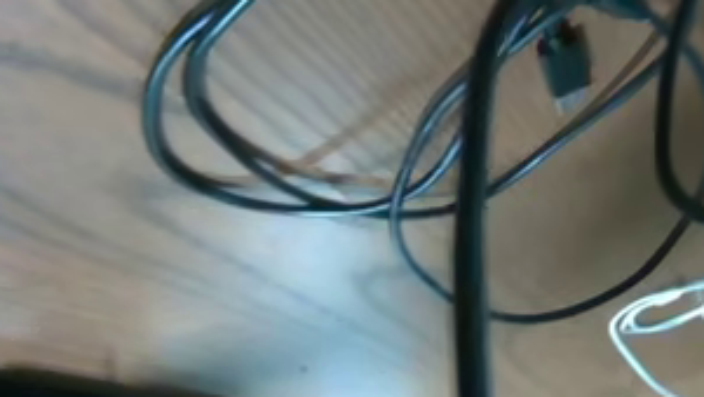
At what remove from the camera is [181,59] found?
246 mm

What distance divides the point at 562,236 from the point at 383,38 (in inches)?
8.01

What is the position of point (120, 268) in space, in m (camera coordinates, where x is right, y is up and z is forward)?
(-0.095, -0.030, 0.346)

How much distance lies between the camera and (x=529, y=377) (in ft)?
2.117

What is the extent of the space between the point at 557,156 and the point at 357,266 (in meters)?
0.116

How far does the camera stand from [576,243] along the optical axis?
420 mm

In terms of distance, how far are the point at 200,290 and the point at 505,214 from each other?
15.0 cm

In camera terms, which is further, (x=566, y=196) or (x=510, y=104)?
(x=566, y=196)

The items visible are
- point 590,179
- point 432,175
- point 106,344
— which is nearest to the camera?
point 432,175

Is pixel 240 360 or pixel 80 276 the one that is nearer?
pixel 80 276

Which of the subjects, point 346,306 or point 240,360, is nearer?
point 346,306

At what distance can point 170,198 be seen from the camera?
1.007ft

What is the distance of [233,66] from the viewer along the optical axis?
0.823ft

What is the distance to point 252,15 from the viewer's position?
234 millimetres

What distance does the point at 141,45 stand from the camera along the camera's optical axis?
0.237 m

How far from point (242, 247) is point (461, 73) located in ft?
0.435

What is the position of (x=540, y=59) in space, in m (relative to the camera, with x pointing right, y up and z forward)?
(0.068, 0.050, 0.273)

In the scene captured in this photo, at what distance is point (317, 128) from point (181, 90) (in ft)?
0.165

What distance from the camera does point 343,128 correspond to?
28.8 cm

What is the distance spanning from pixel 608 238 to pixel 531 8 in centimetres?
22.1

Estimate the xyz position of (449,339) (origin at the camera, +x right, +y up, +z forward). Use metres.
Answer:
(0.067, -0.096, 0.516)

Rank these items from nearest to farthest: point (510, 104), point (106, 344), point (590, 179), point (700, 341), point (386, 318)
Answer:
point (510, 104), point (590, 179), point (106, 344), point (386, 318), point (700, 341)

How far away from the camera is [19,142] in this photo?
26.5 cm
